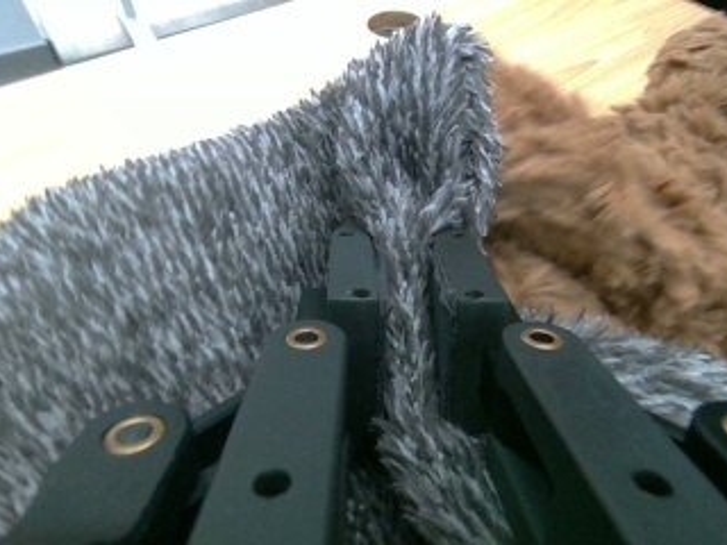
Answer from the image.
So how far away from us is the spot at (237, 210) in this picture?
15.3 cm

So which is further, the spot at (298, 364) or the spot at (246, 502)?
the spot at (298, 364)

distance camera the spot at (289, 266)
14.3 cm

